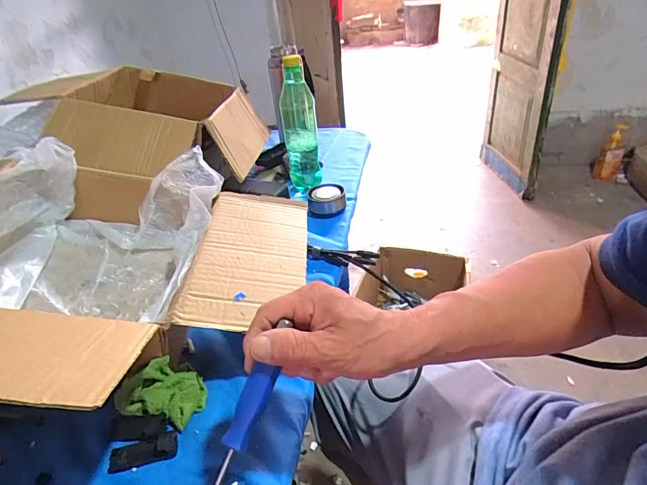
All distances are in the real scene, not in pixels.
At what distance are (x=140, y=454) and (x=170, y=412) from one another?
4.0 centimetres

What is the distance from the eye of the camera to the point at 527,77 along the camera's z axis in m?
1.622

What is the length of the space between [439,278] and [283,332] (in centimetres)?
114.1

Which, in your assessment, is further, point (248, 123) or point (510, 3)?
point (510, 3)

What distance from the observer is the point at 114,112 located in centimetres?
59.4

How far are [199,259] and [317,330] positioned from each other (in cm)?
21.6

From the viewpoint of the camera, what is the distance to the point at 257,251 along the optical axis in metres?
0.475

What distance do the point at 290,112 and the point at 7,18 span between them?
119.6 centimetres

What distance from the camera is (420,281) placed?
1346 mm

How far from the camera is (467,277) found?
117.5cm

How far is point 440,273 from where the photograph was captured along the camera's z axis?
4.333ft

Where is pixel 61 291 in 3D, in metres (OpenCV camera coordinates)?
(-0.311, 0.059, 0.475)

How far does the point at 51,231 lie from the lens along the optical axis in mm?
537

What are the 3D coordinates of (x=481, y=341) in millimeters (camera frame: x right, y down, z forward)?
(129, 81, 325)

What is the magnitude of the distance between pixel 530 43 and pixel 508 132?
0.371 meters

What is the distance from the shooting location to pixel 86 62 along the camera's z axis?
1.615m

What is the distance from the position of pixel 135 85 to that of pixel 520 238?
142.4 centimetres

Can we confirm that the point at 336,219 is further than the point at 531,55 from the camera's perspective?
No

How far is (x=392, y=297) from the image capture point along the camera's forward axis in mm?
1327

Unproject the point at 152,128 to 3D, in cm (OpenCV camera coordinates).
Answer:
(-26.0, -17.4, 60.7)

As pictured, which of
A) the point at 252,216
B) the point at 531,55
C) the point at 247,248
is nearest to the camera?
the point at 247,248

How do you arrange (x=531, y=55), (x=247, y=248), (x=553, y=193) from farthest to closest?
(x=553, y=193)
(x=531, y=55)
(x=247, y=248)

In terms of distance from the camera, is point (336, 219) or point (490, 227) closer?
point (336, 219)
